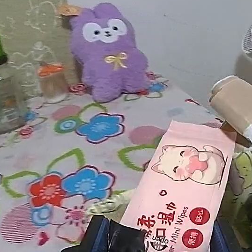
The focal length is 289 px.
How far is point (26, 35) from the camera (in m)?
0.55
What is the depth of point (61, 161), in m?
0.41
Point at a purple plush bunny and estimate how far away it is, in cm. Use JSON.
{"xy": [107, 55], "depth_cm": 52.9}
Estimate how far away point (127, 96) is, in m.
0.56
